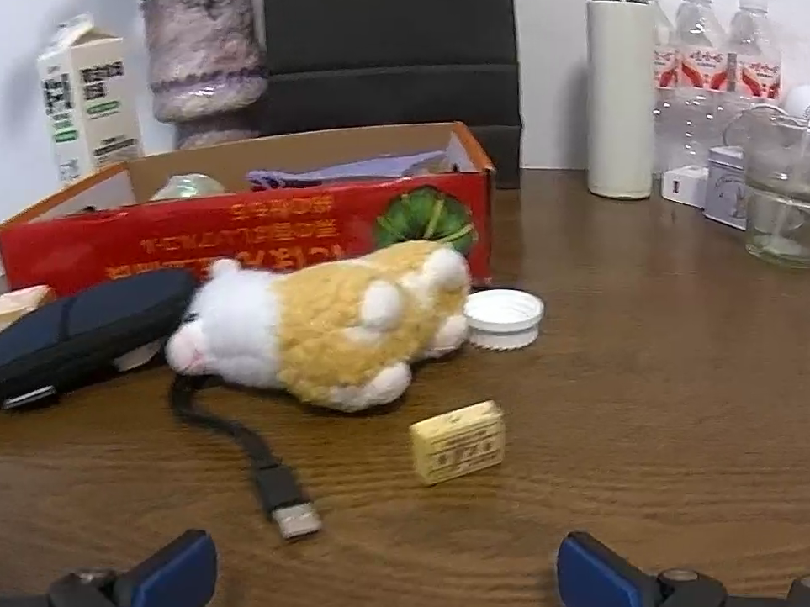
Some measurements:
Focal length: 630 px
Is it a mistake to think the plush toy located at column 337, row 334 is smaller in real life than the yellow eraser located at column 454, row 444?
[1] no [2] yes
2
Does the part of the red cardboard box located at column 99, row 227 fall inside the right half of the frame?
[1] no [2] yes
1
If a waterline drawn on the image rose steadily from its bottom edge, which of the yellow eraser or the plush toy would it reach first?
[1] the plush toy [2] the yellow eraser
2
